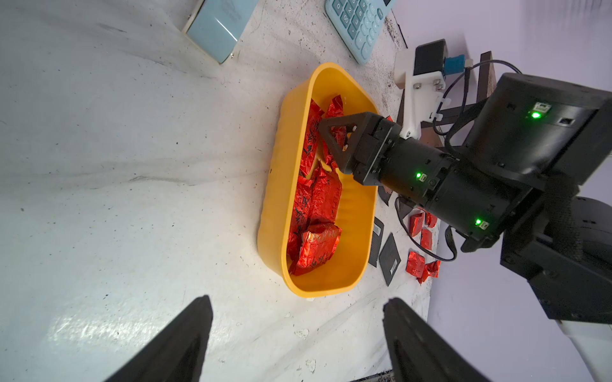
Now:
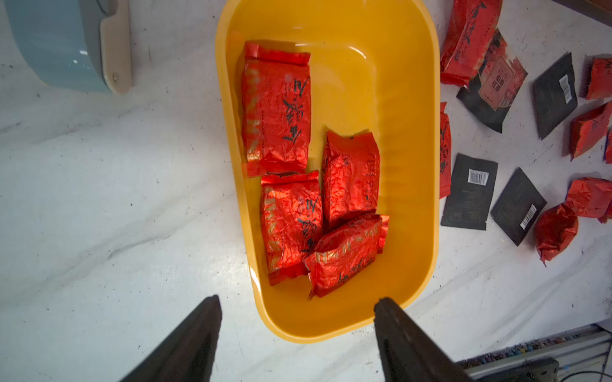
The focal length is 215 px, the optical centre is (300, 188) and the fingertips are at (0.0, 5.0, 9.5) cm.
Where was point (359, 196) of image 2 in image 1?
[329, 208]
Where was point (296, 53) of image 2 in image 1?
[319, 109]
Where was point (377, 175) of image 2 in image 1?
[338, 201]
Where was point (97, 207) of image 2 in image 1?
[147, 130]
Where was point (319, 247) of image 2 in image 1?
[309, 230]
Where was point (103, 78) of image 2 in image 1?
[230, 52]
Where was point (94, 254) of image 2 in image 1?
[118, 171]
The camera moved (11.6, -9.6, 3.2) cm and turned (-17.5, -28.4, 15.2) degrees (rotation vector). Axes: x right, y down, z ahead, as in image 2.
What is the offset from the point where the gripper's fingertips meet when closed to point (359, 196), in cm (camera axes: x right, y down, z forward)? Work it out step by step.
Same point in image 1: (329, 208)
Lens distortion: small
With the camera's turn undone = (329, 208) rotated by (17.5, 28.4, -15.2) degrees = (455, 110)
Disparity in x = 455 - 359 = 96 px
Pixels from centre = 455 - 300 = 155 px
Depth = (focal length × move right - pixels from centre × move ahead) / disparity = (215 × 11.6 - 155 × 3.2) / 96 = (2494 - 496) / 96 = 1998 / 96 = 20.8 cm
Right of the camera = (x - centre x) × depth / focal length = (359 - 300) × 20.8 / 215 = 5.7 cm
Down from the camera = (y - centre y) × depth / focal length = (196 - 188) × 20.8 / 215 = 0.8 cm
Offset = (right, down, depth) - fingertips = (5.7, 0.8, 20.8) - (0.0, 5.0, 9.5) = (5.7, -4.2, 11.3) cm
If I closed now, would that point be between the fingertips? no
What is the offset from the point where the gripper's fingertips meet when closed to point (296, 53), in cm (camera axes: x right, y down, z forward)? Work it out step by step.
Same point in image 1: (319, 109)
Lens distortion: small
With the camera's turn undone = (319, 109) rotated by (17.5, 28.4, -15.2) degrees = (415, -25)
Disparity in x = 415 - 296 = 119 px
Pixels from centre = 415 - 300 = 115 px
Depth = (focal length × move right - pixels from centre × move ahead) / disparity = (215 × 11.6 - 115 × 3.2) / 119 = (2494 - 368) / 119 = 2126 / 119 = 17.9 cm
Right of the camera ≈ -0.3 cm
Down from the camera ≈ -10.6 cm
Offset = (right, down, depth) - fingertips = (-0.3, -10.6, 17.9) - (0.0, 5.0, 9.5) = (-0.3, -15.6, 8.4) cm
If I closed now, would that point be between the fingertips? no
